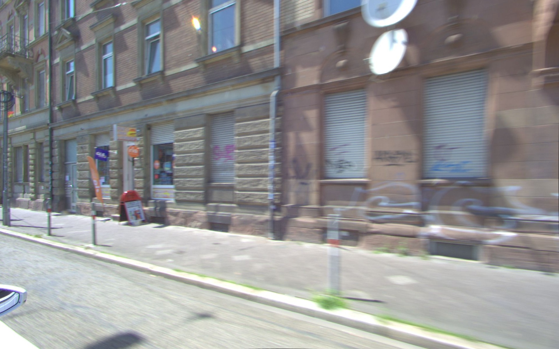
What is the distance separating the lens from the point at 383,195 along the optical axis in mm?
5824

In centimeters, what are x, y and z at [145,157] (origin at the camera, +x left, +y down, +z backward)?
(470, -76, -1001)

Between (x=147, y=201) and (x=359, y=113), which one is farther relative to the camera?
(x=147, y=201)

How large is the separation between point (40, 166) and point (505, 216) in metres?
19.3

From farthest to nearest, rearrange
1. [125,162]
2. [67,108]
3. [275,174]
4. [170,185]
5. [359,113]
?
[67,108], [125,162], [170,185], [275,174], [359,113]

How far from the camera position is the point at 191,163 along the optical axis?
8.76m

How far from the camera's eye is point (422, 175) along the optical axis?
5.50 metres

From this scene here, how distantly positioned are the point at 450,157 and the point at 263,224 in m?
4.36

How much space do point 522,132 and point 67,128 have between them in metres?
16.2

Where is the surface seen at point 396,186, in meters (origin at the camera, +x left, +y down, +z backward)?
(-2.33, 0.14, -5.70)

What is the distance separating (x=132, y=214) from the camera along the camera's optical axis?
9506mm

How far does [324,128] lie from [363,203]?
6.18 ft

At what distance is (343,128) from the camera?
6.54 metres

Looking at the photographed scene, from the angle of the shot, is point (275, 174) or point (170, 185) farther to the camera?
point (170, 185)

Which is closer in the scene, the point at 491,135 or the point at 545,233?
the point at 545,233

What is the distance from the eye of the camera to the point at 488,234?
4.87 m

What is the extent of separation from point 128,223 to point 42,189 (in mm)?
8516

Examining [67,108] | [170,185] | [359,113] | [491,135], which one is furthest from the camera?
[67,108]

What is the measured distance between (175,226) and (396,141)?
6.83 meters

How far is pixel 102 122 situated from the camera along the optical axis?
11520mm

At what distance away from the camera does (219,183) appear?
8.23 metres

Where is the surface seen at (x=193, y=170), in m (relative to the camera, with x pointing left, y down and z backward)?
(2.63, -0.28, -8.68)

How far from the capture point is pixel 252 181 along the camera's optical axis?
24.6 ft
